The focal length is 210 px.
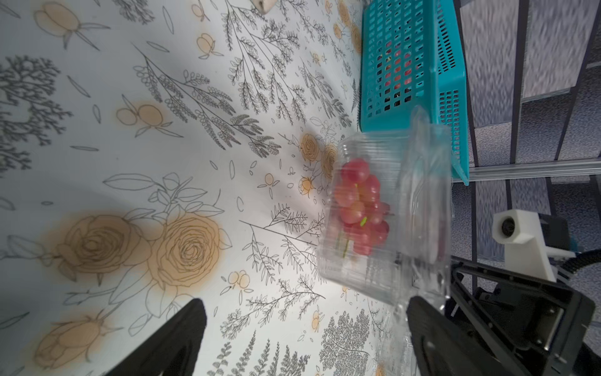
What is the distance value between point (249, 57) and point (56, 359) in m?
0.197

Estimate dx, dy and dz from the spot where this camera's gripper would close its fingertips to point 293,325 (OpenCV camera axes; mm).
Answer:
(-10, 70, 101)

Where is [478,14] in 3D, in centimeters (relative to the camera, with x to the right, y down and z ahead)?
(33.1, -30.5, 39.9)

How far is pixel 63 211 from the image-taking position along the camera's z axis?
3.69 inches

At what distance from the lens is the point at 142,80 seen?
0.118 meters

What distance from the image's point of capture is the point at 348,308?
27.1 centimetres

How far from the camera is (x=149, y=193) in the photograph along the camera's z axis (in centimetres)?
11.8

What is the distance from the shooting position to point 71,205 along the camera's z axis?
9.6cm

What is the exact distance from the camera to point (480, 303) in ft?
0.500

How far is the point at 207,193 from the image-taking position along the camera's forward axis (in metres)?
0.142

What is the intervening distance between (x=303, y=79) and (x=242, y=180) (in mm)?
125

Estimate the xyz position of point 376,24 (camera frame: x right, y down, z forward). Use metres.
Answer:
(0.104, -0.218, 0.303)

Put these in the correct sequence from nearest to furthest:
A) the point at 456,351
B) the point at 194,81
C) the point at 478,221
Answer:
the point at 456,351 → the point at 194,81 → the point at 478,221

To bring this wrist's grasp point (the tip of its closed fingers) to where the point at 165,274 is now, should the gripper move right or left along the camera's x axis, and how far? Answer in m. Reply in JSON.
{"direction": "left", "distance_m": 0.080}

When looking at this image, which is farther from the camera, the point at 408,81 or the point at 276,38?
the point at 408,81

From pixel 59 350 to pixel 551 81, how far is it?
2.643ft

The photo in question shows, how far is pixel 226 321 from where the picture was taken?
0.486ft

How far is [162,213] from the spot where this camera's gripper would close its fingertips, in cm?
9.3

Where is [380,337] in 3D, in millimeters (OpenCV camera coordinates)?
(123, 227, 339)

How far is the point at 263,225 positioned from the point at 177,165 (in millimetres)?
77

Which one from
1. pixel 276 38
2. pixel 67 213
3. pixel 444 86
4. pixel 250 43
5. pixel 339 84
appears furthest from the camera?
pixel 444 86

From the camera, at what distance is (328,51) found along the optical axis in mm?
258

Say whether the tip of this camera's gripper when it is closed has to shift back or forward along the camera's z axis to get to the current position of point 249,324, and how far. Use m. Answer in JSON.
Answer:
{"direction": "forward", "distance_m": 0.066}

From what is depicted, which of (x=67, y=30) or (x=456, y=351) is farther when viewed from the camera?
(x=67, y=30)

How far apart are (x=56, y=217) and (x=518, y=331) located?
0.267 m

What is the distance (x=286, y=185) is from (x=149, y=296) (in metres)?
0.121

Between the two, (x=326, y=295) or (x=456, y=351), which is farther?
(x=326, y=295)
